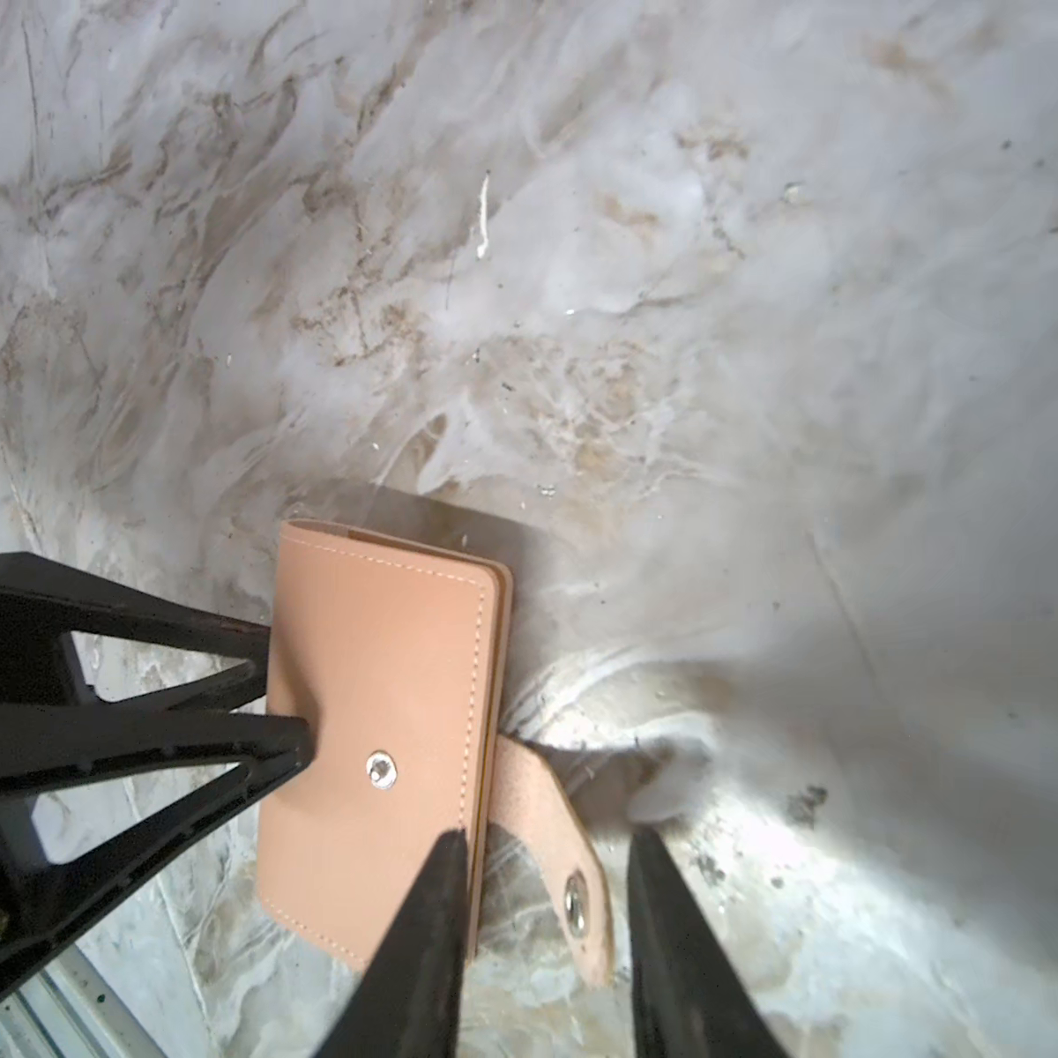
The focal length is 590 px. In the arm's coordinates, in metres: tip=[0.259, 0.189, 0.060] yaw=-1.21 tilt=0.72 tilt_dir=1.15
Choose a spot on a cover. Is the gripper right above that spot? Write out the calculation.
Cover: at (382, 697)
Where the gripper would land: (650, 767)
Gap right in the picture ≈ -0.065 m
Gap up in the picture ≈ 0.009 m
Picture right, in the arm's axes = (cos(yaw), sin(yaw)) = (cos(-1.21), sin(-1.21)) = (0.353, -0.936)
Picture up, in the arm's axes = (-sin(yaw), cos(yaw)) = (0.936, 0.353)
Move = gap right * picture right + gap up * picture up = -0.065 * (0.353, -0.936) + 0.009 * (0.936, 0.353) = (-0.015, 0.064) m
Target = tip + move = (0.259, 0.189) + (-0.015, 0.064) = (0.244, 0.253) m
Length of the move = sqrt((-0.015)^2 + 0.064^2) = 0.066 m
Lined up (within 0.02 m)? 0.066 >= 0.02, so no
